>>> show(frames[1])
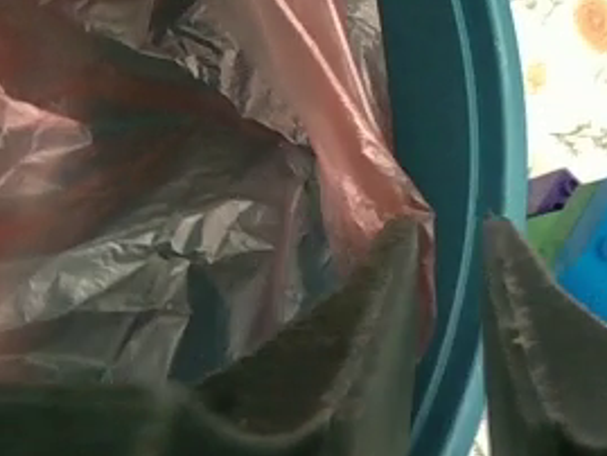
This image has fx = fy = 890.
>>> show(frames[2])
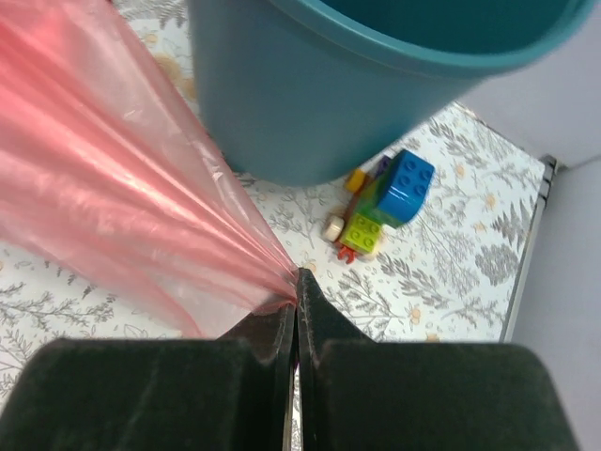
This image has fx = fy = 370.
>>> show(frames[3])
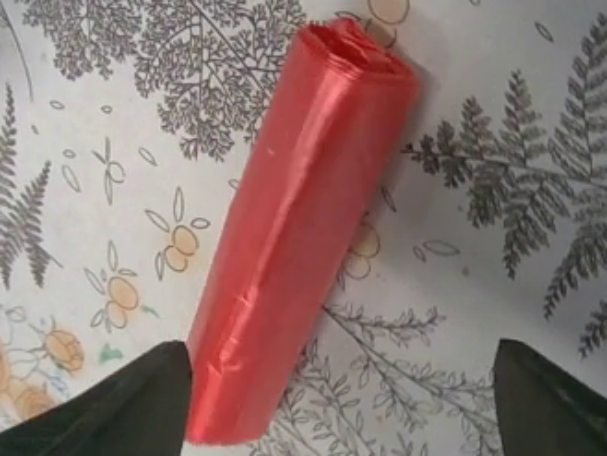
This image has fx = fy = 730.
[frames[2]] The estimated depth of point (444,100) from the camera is 20.6 centimeters.
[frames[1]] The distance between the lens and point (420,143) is 18.7 centimeters.
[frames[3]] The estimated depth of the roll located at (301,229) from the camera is 16.7 centimeters.
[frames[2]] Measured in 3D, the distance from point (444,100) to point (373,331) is 27.8 centimeters.
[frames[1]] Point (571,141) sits 52.0 centimeters from the camera.
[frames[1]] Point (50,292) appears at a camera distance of 17.0 centimeters.
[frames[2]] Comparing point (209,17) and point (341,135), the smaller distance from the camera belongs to point (209,17).
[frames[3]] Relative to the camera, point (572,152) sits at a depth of 15.8 centimeters.
